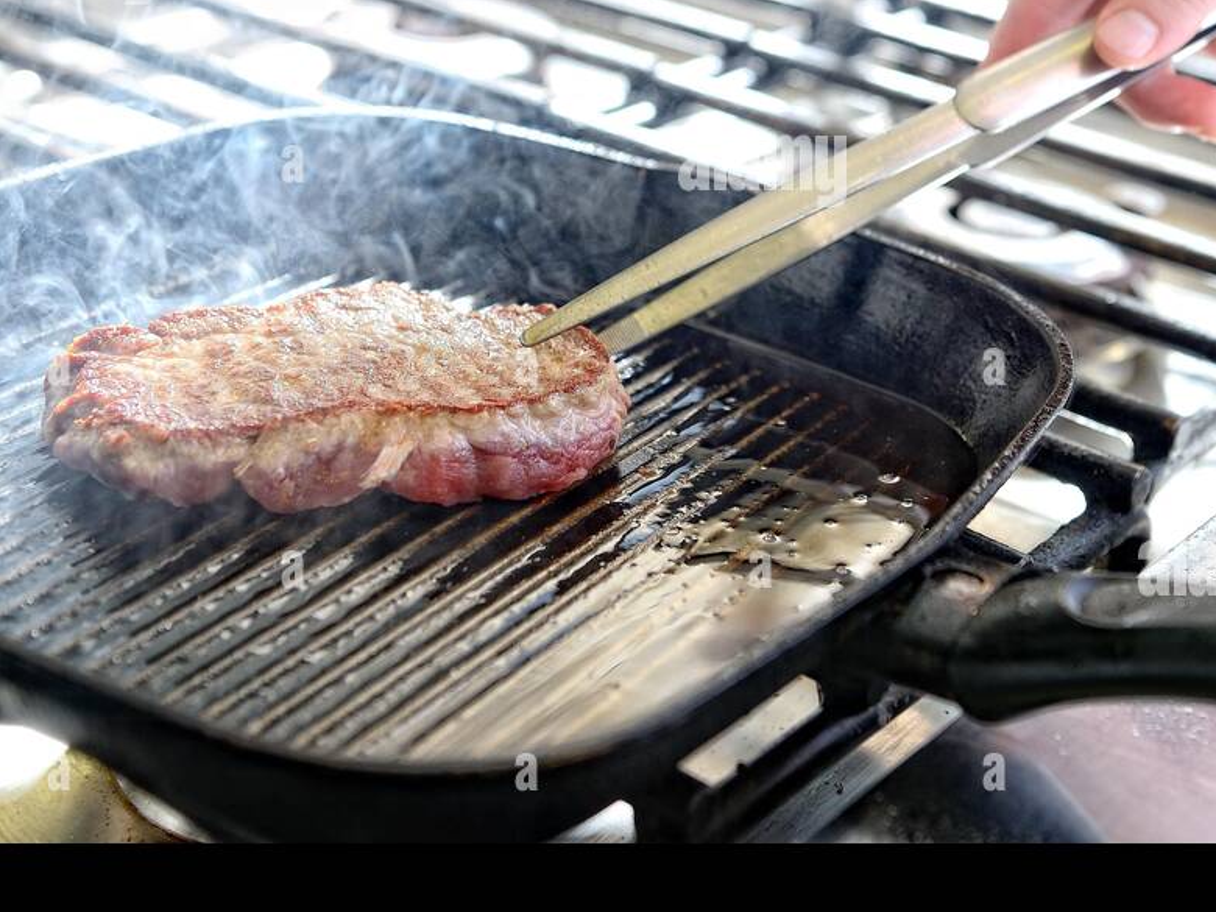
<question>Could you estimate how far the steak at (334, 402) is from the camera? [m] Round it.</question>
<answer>It's 0.68 m away.</answer>
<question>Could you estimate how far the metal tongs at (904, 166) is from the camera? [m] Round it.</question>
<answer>It's 0.69 m away.</answer>
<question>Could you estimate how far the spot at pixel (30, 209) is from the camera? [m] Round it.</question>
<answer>It's 0.72 m away.</answer>
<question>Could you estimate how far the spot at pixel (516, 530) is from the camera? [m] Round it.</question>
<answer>It's 0.67 m away.</answer>
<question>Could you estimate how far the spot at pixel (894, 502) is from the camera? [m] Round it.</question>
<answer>It's 0.69 m away.</answer>
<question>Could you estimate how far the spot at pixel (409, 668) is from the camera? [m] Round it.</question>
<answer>It's 0.61 m away.</answer>
